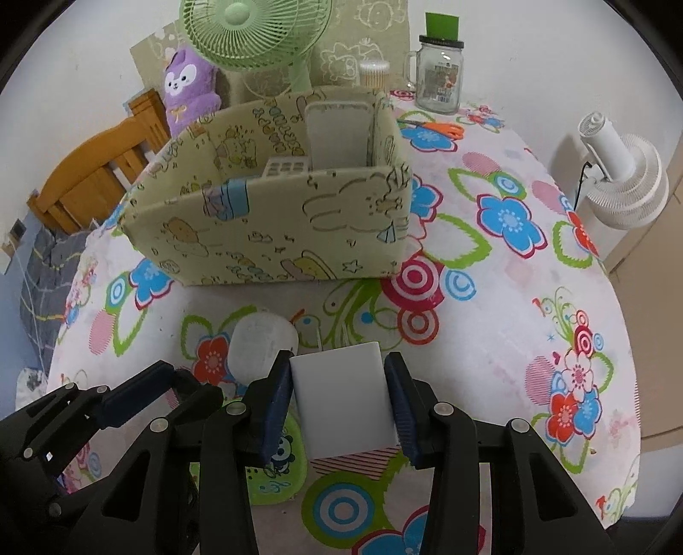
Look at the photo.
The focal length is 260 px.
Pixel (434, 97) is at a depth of 320 mm.
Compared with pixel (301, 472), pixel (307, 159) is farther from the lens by 107 mm.
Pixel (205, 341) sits 188 mm from the camera.
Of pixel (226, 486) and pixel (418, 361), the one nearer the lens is pixel (226, 486).
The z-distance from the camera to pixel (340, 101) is 179 mm.
